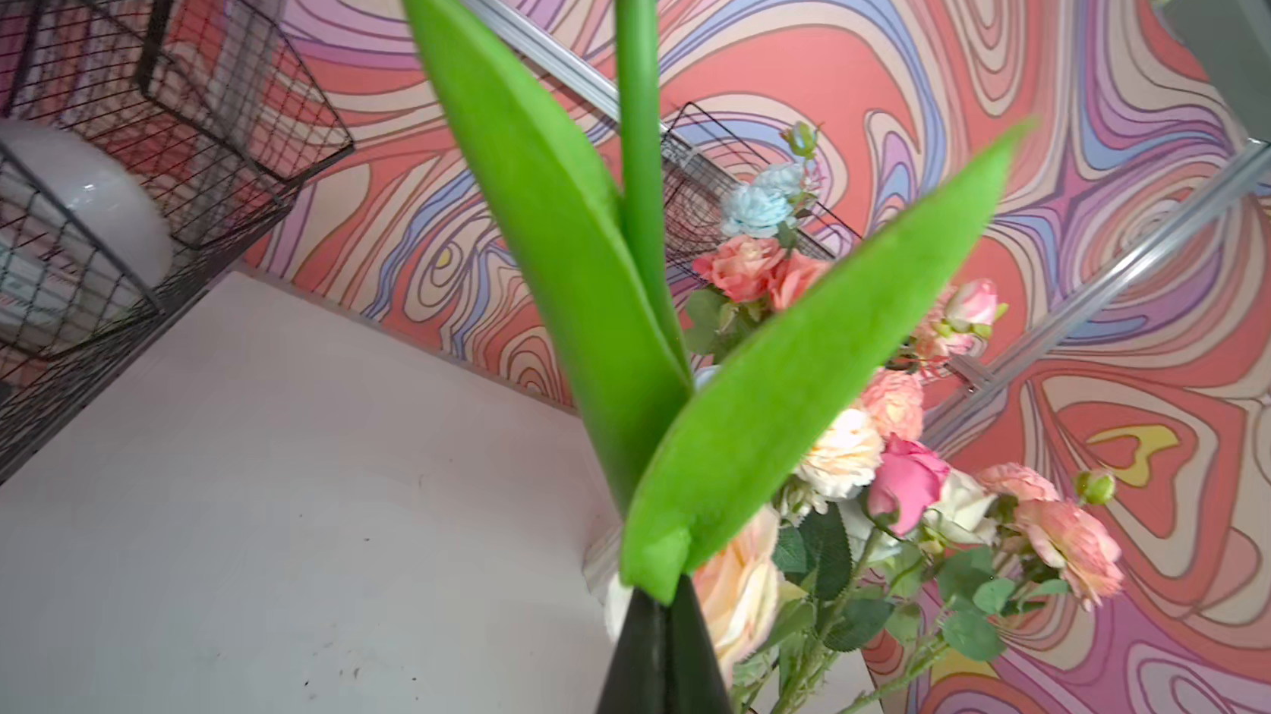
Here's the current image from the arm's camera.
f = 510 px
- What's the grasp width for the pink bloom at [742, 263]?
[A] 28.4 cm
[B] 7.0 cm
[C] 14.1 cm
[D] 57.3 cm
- [B]
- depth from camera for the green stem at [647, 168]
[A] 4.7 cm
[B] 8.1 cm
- [B]
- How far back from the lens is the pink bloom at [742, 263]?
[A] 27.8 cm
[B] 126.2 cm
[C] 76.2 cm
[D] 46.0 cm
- [D]
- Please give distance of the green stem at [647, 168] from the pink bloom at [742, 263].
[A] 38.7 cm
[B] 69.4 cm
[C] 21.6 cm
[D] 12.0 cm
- [A]
